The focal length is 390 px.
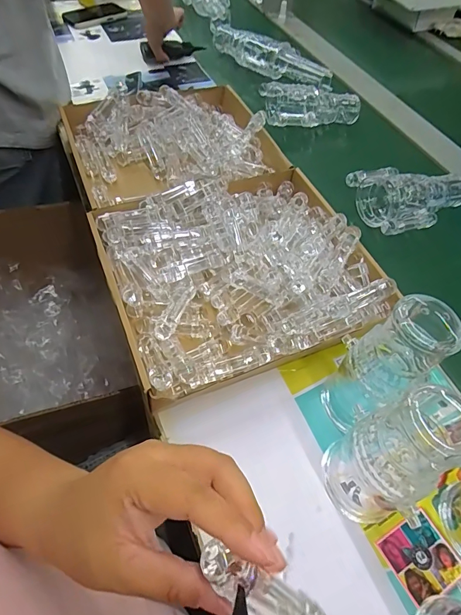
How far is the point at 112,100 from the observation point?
0.65 m

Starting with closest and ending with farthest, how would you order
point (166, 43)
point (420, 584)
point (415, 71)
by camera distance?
point (420, 584), point (166, 43), point (415, 71)

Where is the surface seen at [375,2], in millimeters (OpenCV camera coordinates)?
(441, -923, 1188)

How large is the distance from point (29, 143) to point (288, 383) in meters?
0.62

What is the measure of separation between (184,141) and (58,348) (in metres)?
0.45

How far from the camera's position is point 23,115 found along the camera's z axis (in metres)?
0.66

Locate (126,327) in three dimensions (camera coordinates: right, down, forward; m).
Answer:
(-0.111, 0.021, 0.417)

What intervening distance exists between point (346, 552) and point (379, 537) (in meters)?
0.04

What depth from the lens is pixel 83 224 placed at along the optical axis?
2.610ft

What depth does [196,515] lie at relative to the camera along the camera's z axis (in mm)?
178

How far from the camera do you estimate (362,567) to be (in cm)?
35.4

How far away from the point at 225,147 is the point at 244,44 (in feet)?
1.39

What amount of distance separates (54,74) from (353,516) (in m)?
0.81

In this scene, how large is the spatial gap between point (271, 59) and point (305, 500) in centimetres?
87.9

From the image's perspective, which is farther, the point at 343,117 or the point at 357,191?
the point at 343,117

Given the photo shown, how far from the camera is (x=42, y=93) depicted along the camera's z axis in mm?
744

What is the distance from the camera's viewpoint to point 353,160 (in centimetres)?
82.5

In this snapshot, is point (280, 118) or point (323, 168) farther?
point (323, 168)

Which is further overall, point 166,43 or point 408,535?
point 166,43

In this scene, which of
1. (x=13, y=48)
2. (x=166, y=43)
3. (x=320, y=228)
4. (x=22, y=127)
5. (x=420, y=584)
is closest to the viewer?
(x=420, y=584)

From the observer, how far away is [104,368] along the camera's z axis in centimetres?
80.7

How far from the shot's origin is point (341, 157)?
82.5 centimetres

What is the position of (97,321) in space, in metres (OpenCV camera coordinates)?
(-0.292, 0.032, 0.864)
